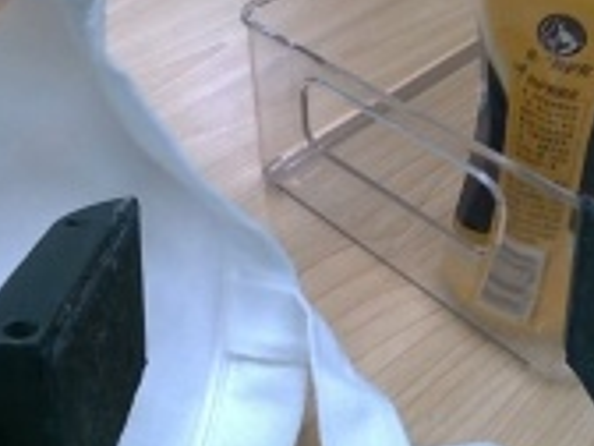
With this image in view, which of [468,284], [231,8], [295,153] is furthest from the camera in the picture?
[231,8]

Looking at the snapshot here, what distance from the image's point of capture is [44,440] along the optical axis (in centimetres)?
7.1

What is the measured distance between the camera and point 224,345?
0.763ft

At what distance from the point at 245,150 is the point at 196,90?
0.055 meters

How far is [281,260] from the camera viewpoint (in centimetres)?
22.9

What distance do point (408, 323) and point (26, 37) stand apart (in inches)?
6.66

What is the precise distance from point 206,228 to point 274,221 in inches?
2.86

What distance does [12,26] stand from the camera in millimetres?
272

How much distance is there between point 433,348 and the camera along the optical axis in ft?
0.853

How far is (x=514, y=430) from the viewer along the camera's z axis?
0.239 meters

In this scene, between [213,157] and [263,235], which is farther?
[213,157]

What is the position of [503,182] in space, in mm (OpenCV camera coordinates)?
(57, -11, 215)

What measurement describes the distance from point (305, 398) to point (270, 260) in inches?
1.68

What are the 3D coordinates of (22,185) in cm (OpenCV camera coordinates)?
(-9.1, -1.2, 25.2)

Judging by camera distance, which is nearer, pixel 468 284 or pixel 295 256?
pixel 468 284

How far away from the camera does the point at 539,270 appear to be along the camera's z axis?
0.743 feet

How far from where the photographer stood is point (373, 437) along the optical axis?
0.200 metres

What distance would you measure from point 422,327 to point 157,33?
0.237m

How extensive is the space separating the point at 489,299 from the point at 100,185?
132 mm

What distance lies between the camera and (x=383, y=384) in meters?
0.251

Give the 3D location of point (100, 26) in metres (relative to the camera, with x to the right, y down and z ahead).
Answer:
(-0.050, -0.050, 0.193)

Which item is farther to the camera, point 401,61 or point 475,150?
point 401,61

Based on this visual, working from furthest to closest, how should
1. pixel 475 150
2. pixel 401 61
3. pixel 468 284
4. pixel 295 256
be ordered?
pixel 401 61, pixel 295 256, pixel 468 284, pixel 475 150
